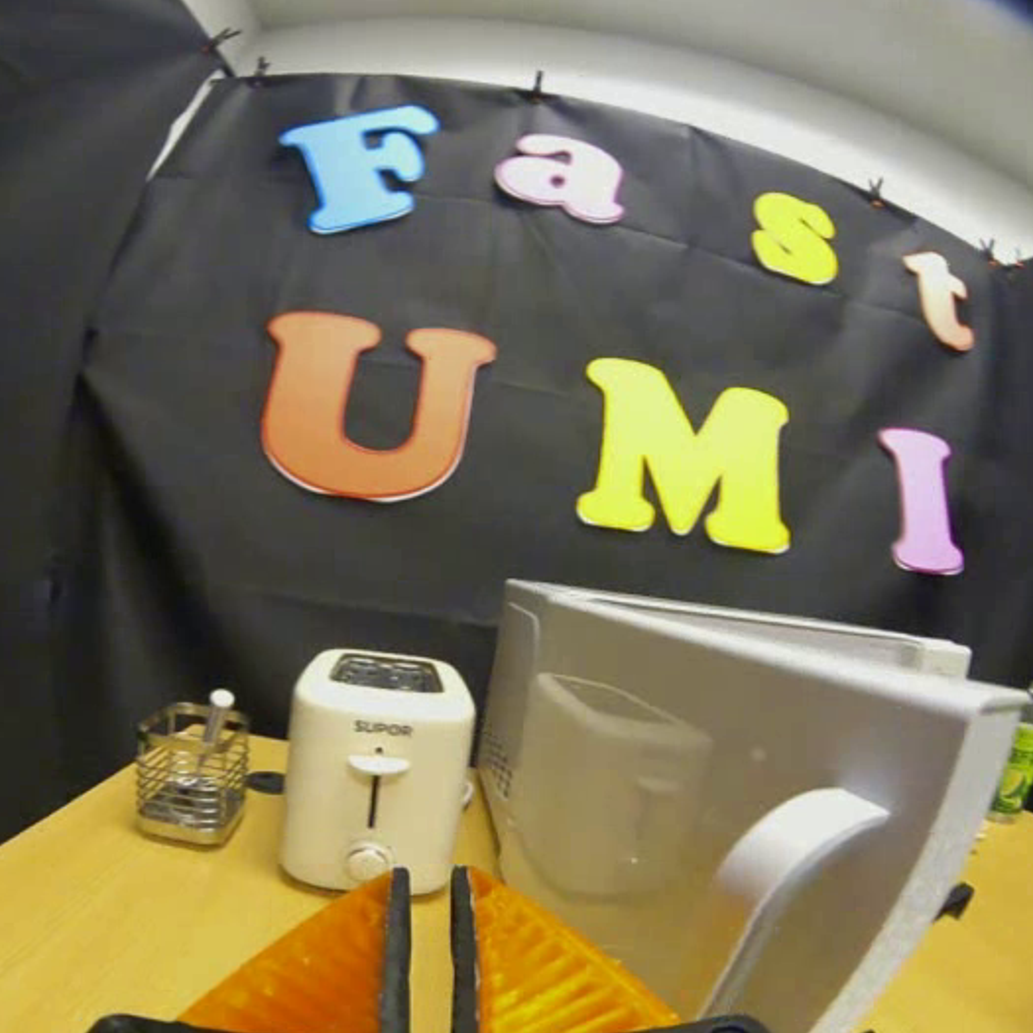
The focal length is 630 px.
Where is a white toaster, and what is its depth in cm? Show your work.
Location: (386, 711)
Edges: (288, 765), (469, 778)
Apparent size = sqrt((469 - 288)**2 + (778 - 765)**2) = 181 px
Actual size ~ 11.4 cm
Distance from the camera = focal length * actual size / apparent size = 630 * 11.4 / 181 = 39.7 cm
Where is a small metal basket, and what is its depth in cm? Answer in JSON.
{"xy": [193, 766], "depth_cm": 40.3}
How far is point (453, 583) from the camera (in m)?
0.79
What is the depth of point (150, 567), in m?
0.74
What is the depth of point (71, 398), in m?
0.66
